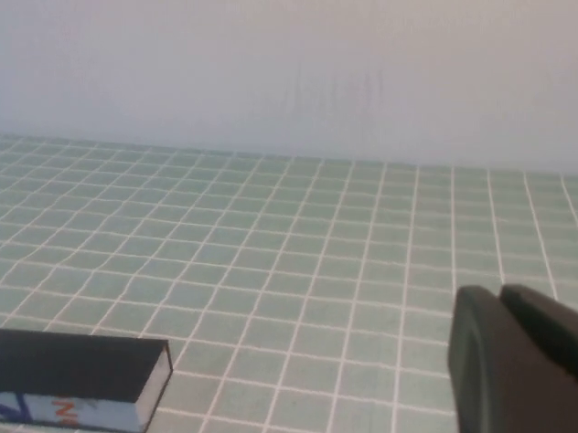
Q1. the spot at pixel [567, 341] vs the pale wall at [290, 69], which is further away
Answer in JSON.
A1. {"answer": "pale wall at [290, 69]"}

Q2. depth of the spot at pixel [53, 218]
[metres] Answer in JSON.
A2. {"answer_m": 0.759}

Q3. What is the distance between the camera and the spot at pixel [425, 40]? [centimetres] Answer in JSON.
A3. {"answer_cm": 72.1}

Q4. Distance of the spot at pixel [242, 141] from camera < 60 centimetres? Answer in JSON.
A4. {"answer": false}

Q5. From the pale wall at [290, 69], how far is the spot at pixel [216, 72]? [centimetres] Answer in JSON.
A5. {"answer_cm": 11.4}

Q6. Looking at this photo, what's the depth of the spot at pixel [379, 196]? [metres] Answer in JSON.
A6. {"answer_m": 0.790}

